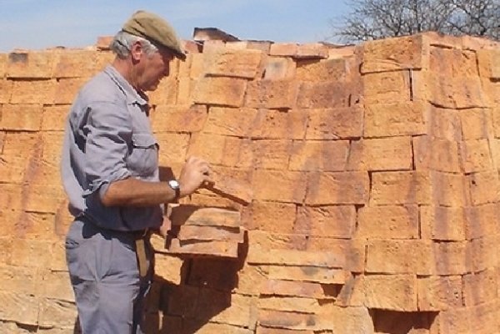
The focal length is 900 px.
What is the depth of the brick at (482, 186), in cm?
505.9
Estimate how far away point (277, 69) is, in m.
5.363
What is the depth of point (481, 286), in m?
4.922
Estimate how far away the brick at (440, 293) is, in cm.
460.2
